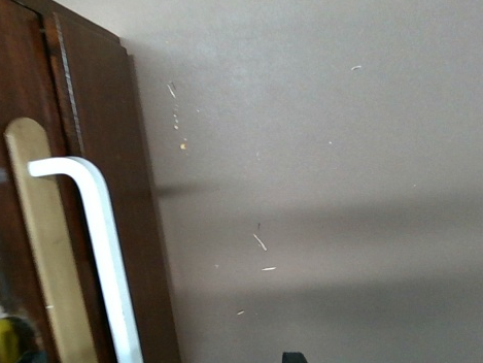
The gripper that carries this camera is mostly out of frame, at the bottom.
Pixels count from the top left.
- relative position of the white handle at x=110, y=289 wrt fingertips in gripper coords
A) left: 27 mm, up: 24 mm and forward: 24 mm
B) right: 27 mm, down: 24 mm and forward: 24 mm
C) right: 27 mm, up: 24 mm and forward: 24 mm
D) left: 27 mm, down: 24 mm and forward: 24 mm
- A)
